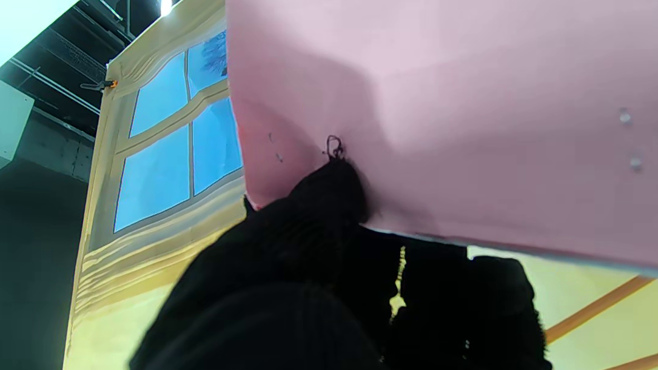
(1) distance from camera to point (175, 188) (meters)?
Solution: ~0.679 m
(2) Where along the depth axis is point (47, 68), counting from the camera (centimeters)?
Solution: ~225.4 cm
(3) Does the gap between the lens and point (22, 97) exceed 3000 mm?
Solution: No
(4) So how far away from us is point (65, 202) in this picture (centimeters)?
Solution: ~231.1 cm
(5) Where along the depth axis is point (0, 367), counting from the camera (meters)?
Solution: ~1.589 m
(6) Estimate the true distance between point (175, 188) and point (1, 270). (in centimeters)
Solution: ~198.1 cm
